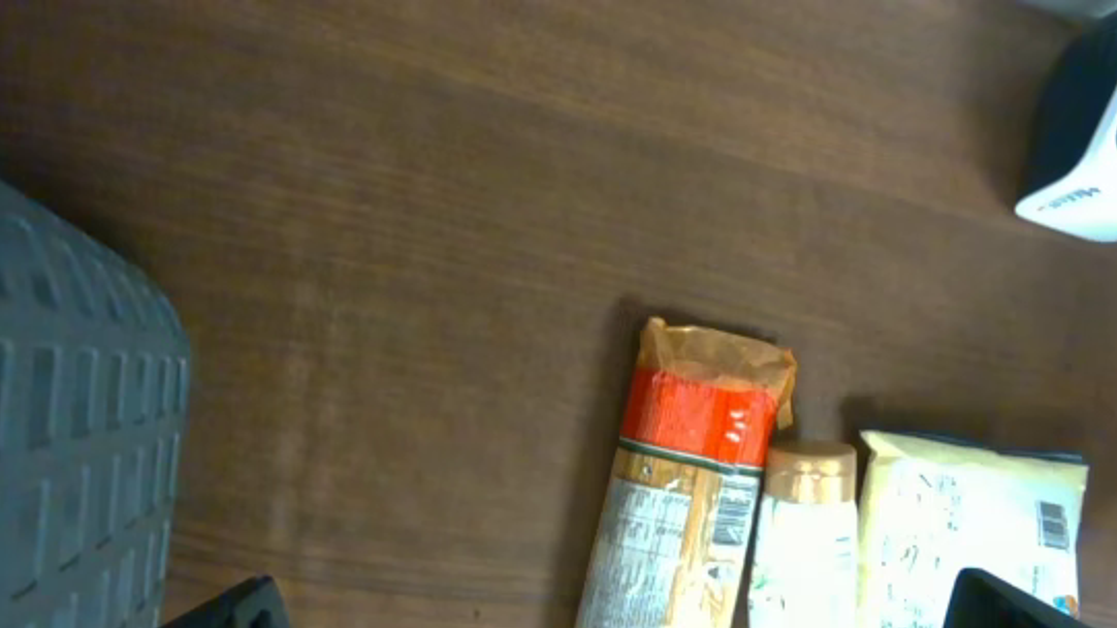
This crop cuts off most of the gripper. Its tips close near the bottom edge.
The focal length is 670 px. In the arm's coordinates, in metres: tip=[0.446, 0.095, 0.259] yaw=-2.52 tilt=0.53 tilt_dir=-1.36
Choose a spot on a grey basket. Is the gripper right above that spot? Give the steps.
Grey basket: at (75, 360)
Going straight down, the gripper lands at: (504, 447)
Error right in the image ≈ -0.130 m
Error up in the image ≈ 0.038 m
Image right, in the arm's axes = (cos(yaw), sin(yaw)) = (cos(-2.52), sin(-2.52)) = (-0.813, -0.582)
Image up, in the arm's axes = (-sin(yaw), cos(yaw)) = (0.582, -0.813)
Move = error right × image right + error up × image up = -0.130 × (-0.813, -0.582) + 0.038 × (0.582, -0.813) = (0.128, 0.045) m
New position = tip + move = (0.446, 0.095) + (0.128, 0.045) = (0.574, 0.140) m
Length of the move = √(0.128² + 0.045²) = 0.136 m
Lined up (within 0.02 m)? 0.136 ≥ 0.02, so no
